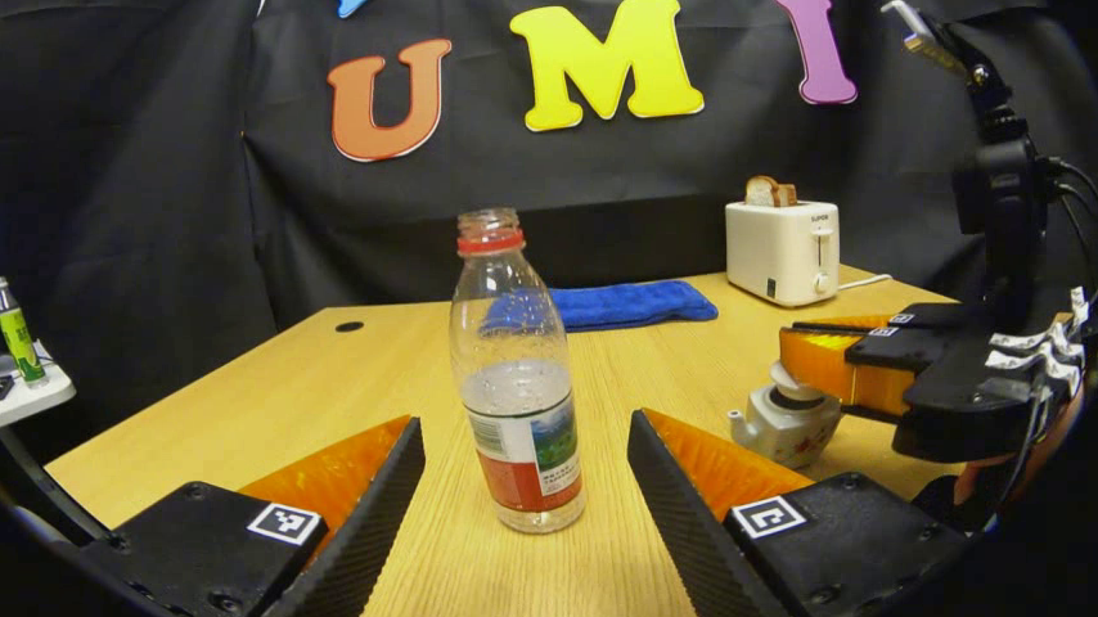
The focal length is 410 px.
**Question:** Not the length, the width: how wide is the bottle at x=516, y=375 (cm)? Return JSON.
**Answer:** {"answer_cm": 5.1}

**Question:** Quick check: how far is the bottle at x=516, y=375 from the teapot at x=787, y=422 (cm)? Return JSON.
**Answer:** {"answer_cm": 15.6}

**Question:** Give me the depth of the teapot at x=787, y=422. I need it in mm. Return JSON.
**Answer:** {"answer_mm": 177}

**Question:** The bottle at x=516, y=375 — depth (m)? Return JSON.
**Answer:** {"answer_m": 0.166}

